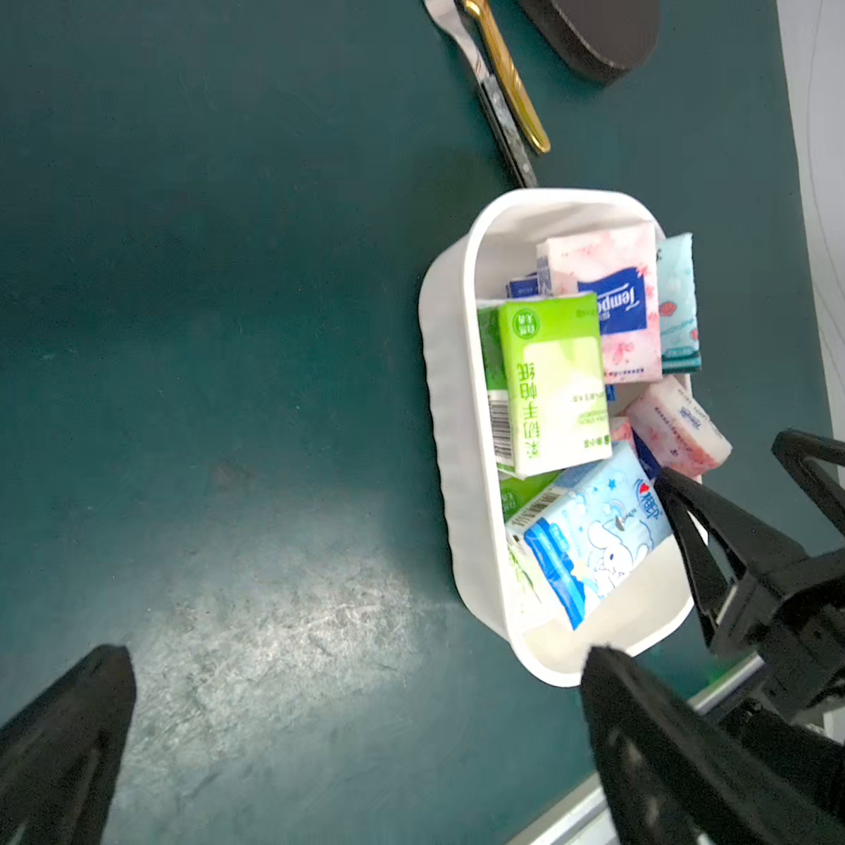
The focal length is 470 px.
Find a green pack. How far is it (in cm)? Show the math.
Position in the image: (555, 387)
Edges: (488, 392), (603, 381)
Size in pixels = sqrt((603 - 488)^2 + (392 - 381)^2) = 116 px
True size ≈ 5.1 cm
Distance from the camera = focal length * true size / size in pixels = 470 * 5.1 / 116 = 20.7 cm
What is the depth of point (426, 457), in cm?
28.4
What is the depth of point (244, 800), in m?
0.234
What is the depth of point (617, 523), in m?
0.226
